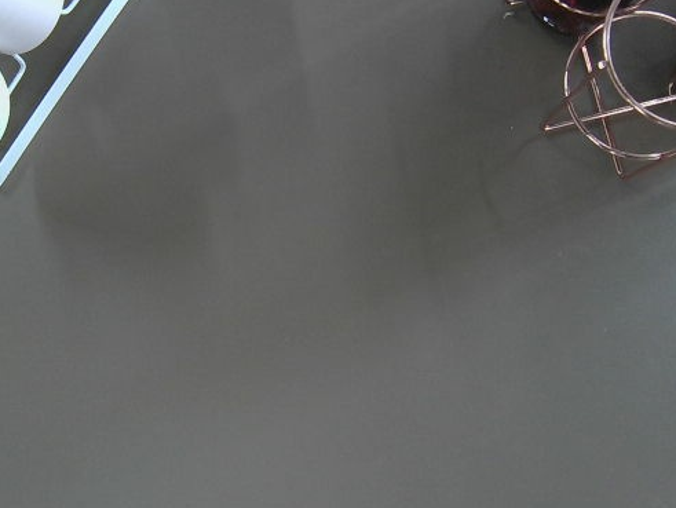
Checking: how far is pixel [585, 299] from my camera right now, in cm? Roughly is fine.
It's 42 centimeters away.

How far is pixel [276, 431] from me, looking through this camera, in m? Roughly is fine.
Roughly 0.42 meters from the viewpoint.

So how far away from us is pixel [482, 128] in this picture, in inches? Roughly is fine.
I'd say 17 inches.

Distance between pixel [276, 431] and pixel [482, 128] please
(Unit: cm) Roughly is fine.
About 24 centimeters apart.

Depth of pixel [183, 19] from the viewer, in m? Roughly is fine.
The depth is 0.45 meters.

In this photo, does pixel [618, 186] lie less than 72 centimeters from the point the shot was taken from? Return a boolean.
True

